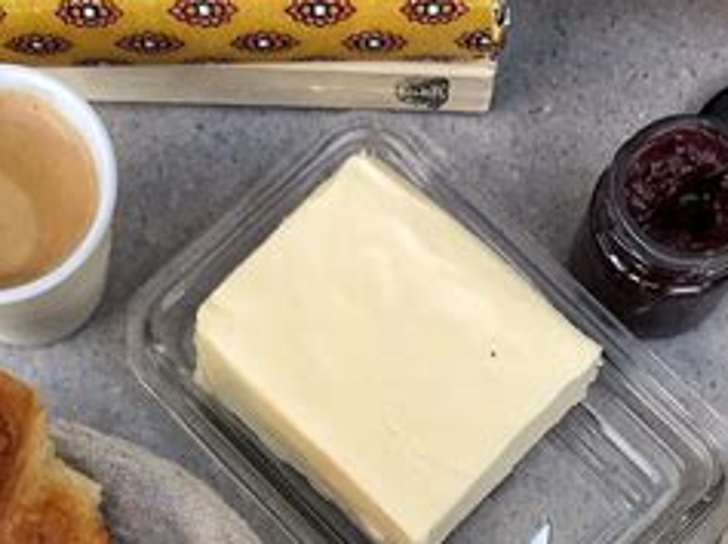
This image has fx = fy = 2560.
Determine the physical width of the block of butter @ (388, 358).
Probably around 7 centimeters.
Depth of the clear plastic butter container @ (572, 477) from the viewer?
Approximately 67 centimeters.
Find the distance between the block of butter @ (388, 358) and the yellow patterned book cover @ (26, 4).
Looks like 13 centimeters.
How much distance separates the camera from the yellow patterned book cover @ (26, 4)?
64 centimeters from the camera.
